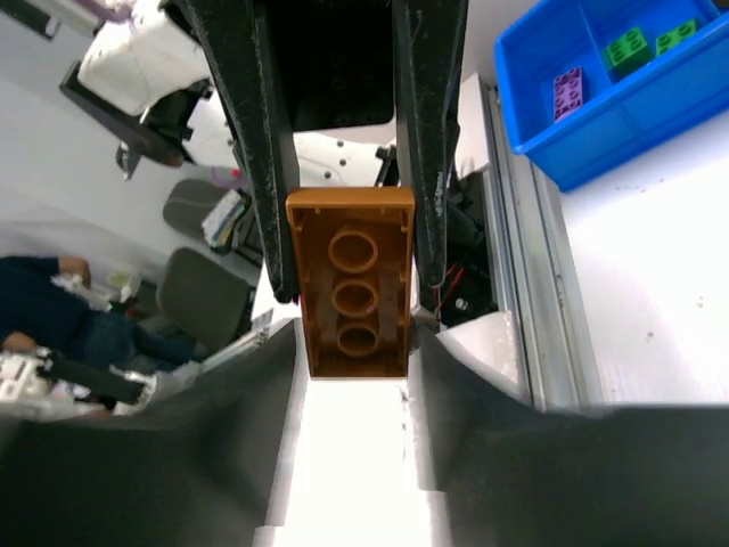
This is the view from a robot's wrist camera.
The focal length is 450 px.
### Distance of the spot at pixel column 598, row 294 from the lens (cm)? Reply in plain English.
38.0 cm, roughly.

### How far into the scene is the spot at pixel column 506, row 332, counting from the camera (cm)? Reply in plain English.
I'd say 42.5 cm.

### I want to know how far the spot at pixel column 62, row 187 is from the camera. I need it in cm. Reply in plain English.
237.1 cm.

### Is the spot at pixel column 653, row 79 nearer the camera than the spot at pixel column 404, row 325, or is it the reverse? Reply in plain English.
The spot at pixel column 404, row 325 is nearer the lens.

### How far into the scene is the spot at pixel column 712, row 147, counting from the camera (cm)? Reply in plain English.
Approximately 35.7 cm.

